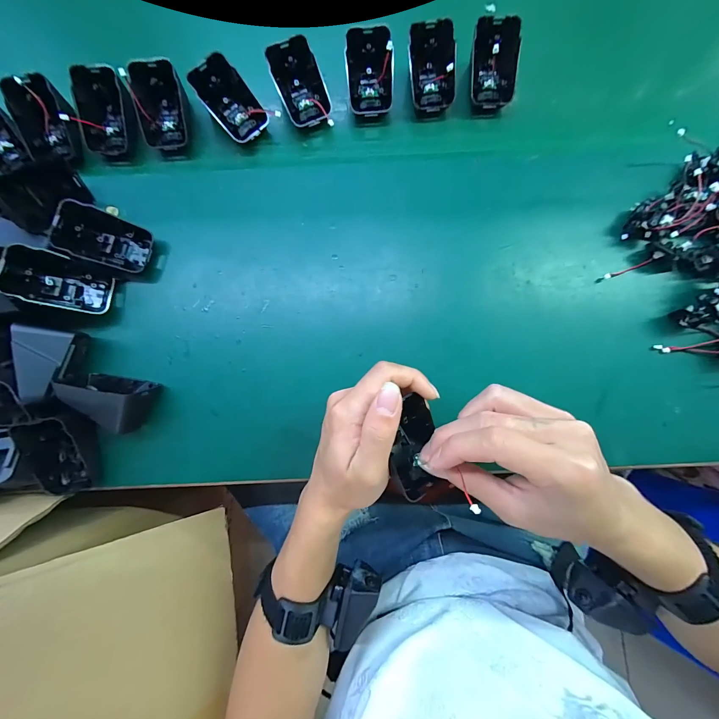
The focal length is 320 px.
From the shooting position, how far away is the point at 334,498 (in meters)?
0.227

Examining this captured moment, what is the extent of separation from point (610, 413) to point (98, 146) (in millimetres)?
543

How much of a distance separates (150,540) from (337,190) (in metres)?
0.370

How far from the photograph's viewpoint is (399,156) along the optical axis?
1.066 feet

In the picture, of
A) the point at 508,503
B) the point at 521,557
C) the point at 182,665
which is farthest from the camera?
the point at 521,557

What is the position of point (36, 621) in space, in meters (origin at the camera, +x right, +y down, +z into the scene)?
(-0.225, 0.183, 0.223)

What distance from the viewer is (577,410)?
11.12 inches

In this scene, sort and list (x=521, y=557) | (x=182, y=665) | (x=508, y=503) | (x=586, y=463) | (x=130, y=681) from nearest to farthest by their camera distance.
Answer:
(x=586, y=463)
(x=508, y=503)
(x=130, y=681)
(x=182, y=665)
(x=521, y=557)

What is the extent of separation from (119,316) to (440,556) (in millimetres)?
414

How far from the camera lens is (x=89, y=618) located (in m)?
0.247

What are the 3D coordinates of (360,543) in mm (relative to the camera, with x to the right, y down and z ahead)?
(1, 217, 378)

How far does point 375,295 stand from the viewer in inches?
11.82

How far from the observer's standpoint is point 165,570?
0.971 feet

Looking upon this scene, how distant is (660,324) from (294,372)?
0.339 metres

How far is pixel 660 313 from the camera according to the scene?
0.297 m

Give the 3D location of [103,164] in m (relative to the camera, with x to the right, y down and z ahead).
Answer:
(-0.254, -0.193, 0.318)

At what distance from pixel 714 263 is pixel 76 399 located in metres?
0.557

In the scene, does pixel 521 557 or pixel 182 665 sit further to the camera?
pixel 521 557

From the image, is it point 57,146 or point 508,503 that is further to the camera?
point 57,146

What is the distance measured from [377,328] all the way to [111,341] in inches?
9.66

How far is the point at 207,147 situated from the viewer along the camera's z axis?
12.73 inches

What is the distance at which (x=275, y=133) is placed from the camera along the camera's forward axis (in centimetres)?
32.9

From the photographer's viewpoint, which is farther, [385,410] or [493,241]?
[493,241]
